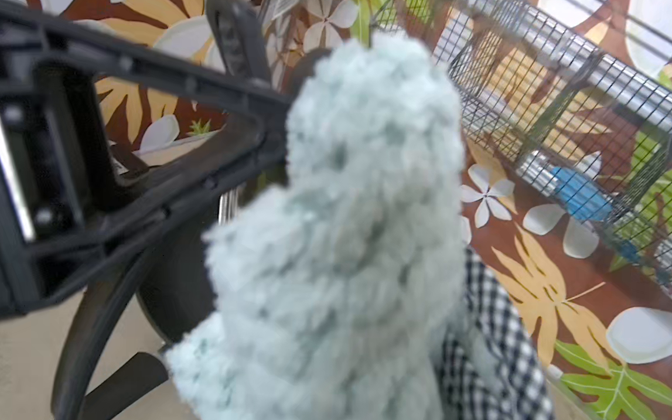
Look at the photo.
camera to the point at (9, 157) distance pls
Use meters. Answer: 0.086 m, roughly.
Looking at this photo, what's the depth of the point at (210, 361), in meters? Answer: The depth is 0.086 m.
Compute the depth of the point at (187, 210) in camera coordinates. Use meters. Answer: The depth is 0.110 m.
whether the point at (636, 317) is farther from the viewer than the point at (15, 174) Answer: Yes
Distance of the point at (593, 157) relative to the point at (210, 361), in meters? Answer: That's roughly 0.566 m.
